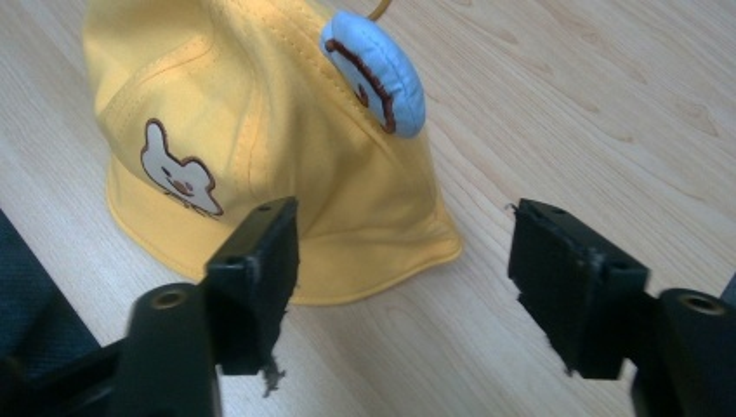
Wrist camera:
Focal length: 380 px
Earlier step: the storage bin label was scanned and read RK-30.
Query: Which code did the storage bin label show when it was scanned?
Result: RK-30
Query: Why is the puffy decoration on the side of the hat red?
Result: It's actually blue, not red.
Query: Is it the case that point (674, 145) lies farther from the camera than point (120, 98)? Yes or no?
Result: yes
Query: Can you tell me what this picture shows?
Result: A yellow fabric hat with a white cartoon animal patch and a puffy blue decoration lies on a light wood-grain surface, with two dark gripper fingers in front of it.
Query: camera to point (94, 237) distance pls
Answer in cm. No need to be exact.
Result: 22 cm
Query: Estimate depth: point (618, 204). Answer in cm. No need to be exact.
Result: 27 cm
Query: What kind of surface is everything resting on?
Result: A light wood-grain surface
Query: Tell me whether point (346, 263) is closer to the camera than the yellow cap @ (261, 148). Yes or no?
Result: no
